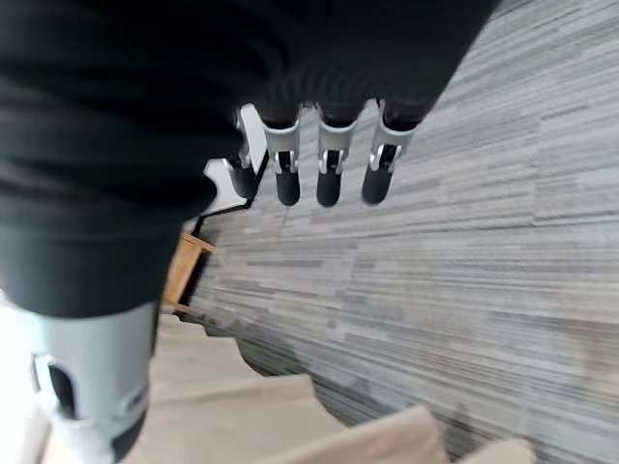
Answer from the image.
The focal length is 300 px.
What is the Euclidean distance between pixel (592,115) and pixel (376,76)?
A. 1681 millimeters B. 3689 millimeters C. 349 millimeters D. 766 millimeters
D
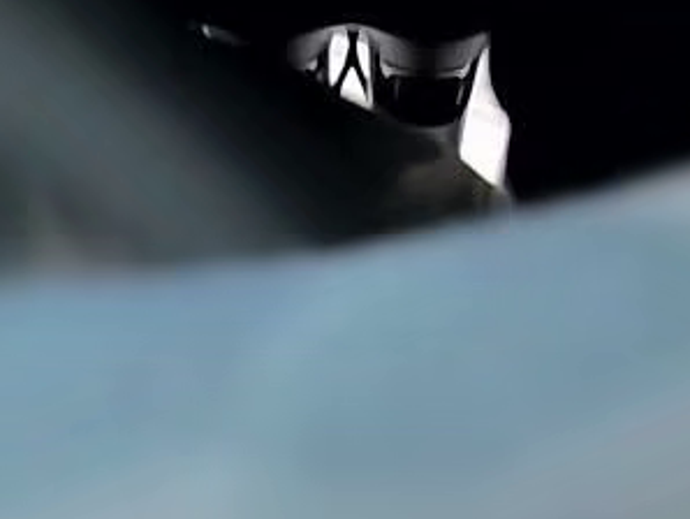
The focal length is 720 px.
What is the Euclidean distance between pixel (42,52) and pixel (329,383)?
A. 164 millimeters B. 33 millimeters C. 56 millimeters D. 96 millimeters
C
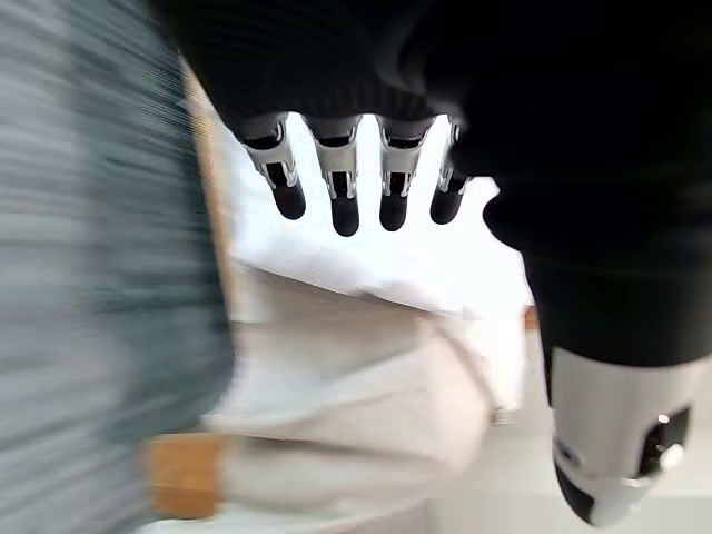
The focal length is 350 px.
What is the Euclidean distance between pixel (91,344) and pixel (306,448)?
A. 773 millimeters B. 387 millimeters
B
